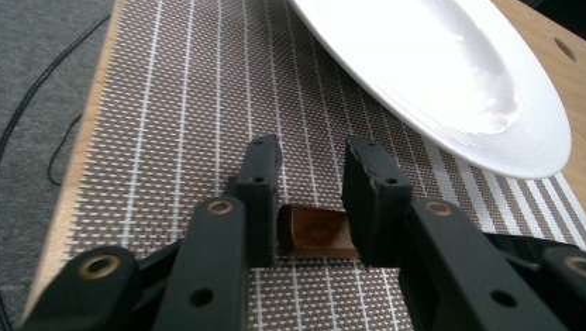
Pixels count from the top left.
<question>Could you check which is nearer to the camera, the surface at (444, 268) or the surface at (431, 30)?</question>
<answer>The surface at (444, 268)</answer>
<question>How far away does the surface at (128, 128) sit from the point where this was shot (cm)?</question>
<answer>9.8cm</answer>
<question>Quick one: the surface at (423, 245) nearer the lens than the surface at (512, 117)?</question>
<answer>Yes</answer>
<question>The surface at (257, 224) from the surface at (423, 245), distance (cm)?</question>
<answer>3.7cm</answer>
<question>Depth check: which is nearer the camera, the surface at (538, 207) or the surface at (257, 224)?</question>
<answer>The surface at (257, 224)</answer>
